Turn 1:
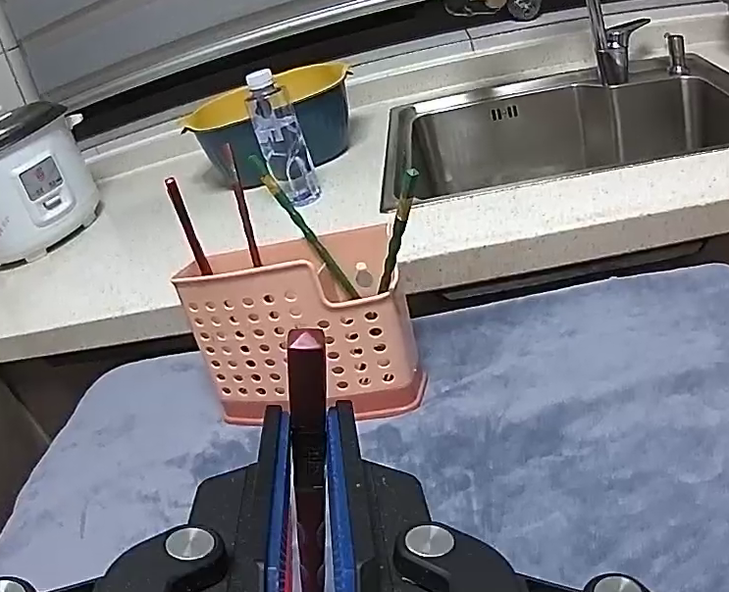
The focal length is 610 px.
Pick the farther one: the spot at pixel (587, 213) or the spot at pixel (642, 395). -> the spot at pixel (587, 213)
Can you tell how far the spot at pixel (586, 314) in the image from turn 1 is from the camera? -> around 525 mm
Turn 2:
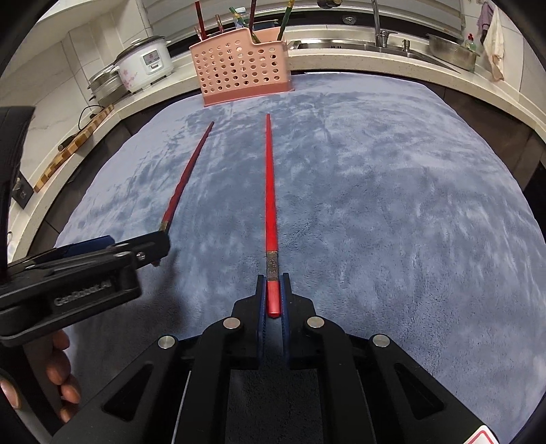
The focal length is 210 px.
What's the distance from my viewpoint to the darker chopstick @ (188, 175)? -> around 211 mm
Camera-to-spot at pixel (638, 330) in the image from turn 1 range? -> around 483 mm
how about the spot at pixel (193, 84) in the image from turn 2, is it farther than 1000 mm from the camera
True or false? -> false
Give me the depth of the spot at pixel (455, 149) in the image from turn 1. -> around 1035 mm
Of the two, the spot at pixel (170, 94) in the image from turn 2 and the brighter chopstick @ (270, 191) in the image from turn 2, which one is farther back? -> the spot at pixel (170, 94) in the image from turn 2
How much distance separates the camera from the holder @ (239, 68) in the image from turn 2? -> around 297 mm
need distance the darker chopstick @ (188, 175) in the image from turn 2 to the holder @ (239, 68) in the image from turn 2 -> around 250 mm
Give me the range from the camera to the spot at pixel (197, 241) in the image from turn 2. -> around 156 mm
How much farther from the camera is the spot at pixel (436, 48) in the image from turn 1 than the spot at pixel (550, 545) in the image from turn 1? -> around 732 mm
